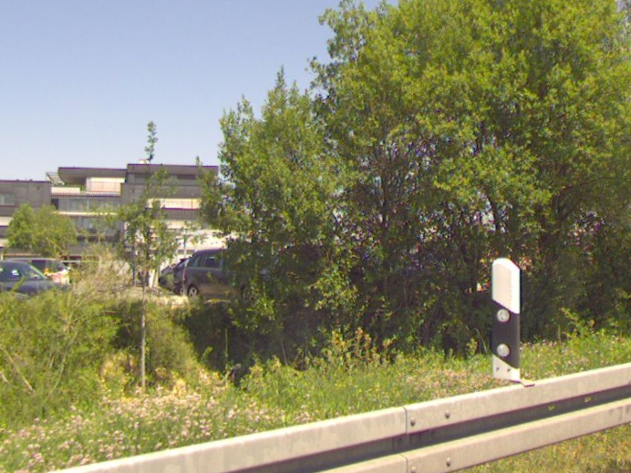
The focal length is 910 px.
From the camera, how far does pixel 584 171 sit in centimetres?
2229

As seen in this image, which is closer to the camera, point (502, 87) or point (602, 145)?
point (502, 87)

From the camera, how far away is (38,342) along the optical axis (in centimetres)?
1595

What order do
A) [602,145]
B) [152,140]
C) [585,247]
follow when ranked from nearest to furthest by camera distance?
1. [152,140]
2. [602,145]
3. [585,247]

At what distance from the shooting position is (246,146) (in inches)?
700

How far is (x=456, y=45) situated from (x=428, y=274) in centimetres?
527

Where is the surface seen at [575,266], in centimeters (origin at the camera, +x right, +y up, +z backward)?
(678, -75, -2391)

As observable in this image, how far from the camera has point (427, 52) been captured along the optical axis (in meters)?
19.3

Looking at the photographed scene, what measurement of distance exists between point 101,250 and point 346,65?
246 inches

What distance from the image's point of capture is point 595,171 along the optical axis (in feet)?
73.1

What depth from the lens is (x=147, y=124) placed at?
16.5 meters

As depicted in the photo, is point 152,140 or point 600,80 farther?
point 600,80

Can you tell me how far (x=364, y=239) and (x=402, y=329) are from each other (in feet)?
6.78

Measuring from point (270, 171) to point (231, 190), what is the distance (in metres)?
1.10

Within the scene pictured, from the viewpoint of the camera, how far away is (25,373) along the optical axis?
593 inches

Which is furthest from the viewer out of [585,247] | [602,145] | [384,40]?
[585,247]

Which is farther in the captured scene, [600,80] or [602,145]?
[602,145]

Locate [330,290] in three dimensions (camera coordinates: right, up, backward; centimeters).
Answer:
(29, -104, -1838)

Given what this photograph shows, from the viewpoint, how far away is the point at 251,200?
1803cm

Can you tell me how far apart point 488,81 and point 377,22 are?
4.71m

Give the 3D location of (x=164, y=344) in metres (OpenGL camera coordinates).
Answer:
(-2.88, -2.00, -17.28)

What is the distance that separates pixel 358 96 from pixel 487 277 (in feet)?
19.4

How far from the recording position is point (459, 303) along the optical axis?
70.8 feet
